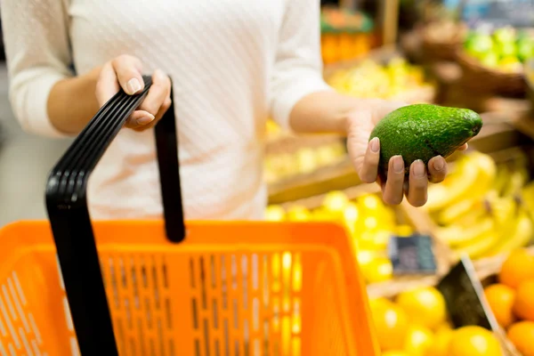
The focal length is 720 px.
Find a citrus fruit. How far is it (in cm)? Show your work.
Pixel: (389, 324)
Edge pixels: (381, 299), (397, 349)
Size in pixels = √((397 - 381)² + (349 - 299)²) = 52 px
Real size ≈ 7.7 cm
Depth = focal length · real size / size in pixels = 720 · 7.7 / 52 = 106.6 cm
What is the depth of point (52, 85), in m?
0.941
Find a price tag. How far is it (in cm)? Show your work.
Pixel: (466, 297)
Edge pixels: (453, 267), (489, 329)
Size in pixels = √((489 - 453)² + (329 - 267)²) = 72 px
Real size ≈ 10.6 cm
Depth = focal length · real size / size in pixels = 720 · 10.6 / 72 = 106.0 cm
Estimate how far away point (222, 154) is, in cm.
101.2
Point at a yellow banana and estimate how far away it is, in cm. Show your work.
Pixel: (465, 233)
Edge pixels: (438, 238), (494, 226)
Size in pixels = √((494 - 438)² + (238 - 226)²) = 57 px
Real size ≈ 11.5 cm
Depth = focal length · real size / size in pixels = 720 · 11.5 / 57 = 145.3 cm
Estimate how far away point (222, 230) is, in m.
0.897
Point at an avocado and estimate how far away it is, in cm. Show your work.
Pixel: (424, 133)
Edge pixels: (369, 140), (481, 121)
Size in pixels = √((481 - 369)² + (140 - 121)²) = 114 px
Real size ≈ 12.0 cm
Depth = focal length · real size / size in pixels = 720 · 12.0 / 114 = 75.8 cm
